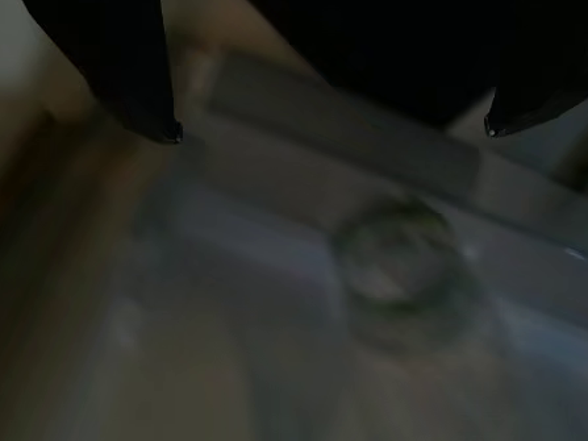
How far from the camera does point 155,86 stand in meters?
0.093

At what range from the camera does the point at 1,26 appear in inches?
21.09

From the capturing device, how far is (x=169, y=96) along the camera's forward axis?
0.101 metres

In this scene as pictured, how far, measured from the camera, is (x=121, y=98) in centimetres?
8.7

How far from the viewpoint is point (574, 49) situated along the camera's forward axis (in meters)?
0.077

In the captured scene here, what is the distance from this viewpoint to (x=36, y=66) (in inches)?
22.04
